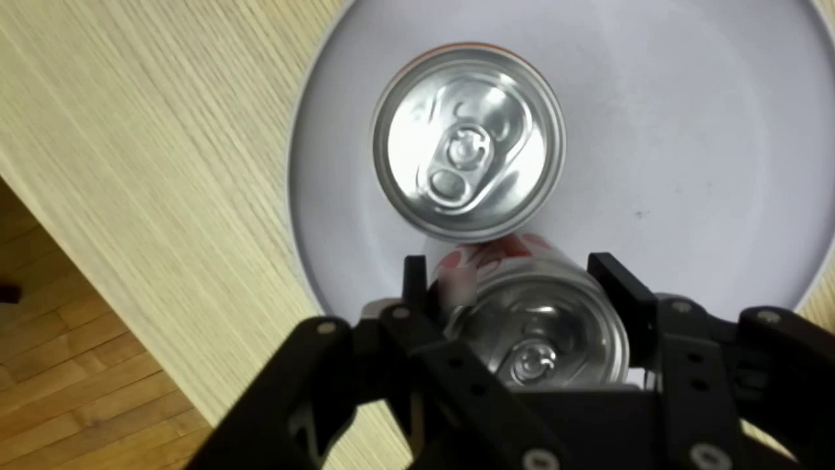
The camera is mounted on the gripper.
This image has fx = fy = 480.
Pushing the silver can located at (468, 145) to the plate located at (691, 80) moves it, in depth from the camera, farther
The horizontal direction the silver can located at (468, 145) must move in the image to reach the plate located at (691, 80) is right.
